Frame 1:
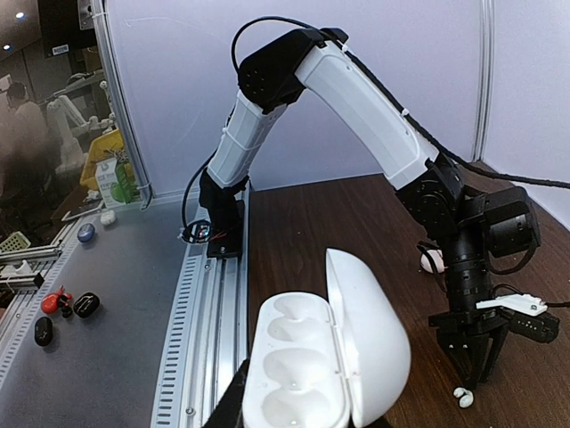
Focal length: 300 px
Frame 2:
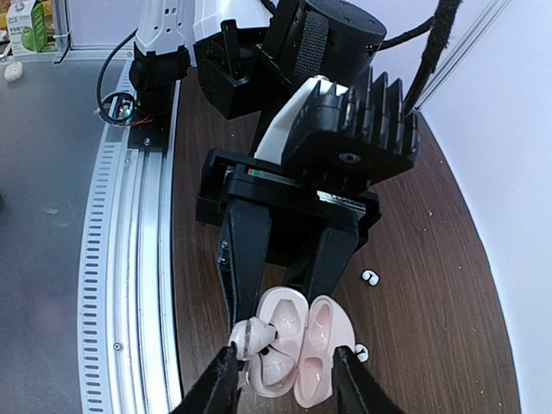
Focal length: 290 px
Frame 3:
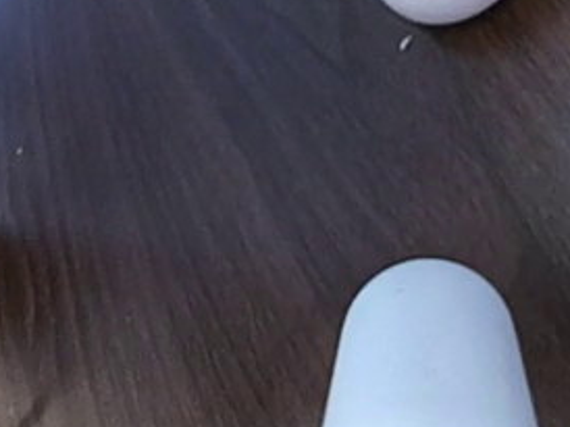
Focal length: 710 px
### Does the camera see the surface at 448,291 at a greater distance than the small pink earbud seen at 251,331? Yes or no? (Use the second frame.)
Yes.

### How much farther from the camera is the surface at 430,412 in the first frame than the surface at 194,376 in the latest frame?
6.4 cm.

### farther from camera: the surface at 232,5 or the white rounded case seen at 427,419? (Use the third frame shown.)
The surface at 232,5.

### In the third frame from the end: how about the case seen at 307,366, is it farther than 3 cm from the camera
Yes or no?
Yes.

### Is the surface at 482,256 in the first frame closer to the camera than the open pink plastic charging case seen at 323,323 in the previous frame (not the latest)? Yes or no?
No.

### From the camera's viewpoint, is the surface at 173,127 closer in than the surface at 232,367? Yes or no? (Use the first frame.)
No.

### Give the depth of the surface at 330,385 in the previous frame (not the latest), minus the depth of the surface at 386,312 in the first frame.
2.3 cm.

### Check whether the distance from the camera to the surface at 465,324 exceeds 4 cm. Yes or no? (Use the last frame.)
Yes.

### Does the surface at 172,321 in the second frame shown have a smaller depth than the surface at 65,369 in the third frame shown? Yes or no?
No.

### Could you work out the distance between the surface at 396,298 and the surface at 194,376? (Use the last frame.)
About 12.7 cm.

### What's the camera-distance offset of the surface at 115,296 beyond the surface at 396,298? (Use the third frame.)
About 15.6 cm.

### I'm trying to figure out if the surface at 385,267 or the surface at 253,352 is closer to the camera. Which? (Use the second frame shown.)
The surface at 253,352.

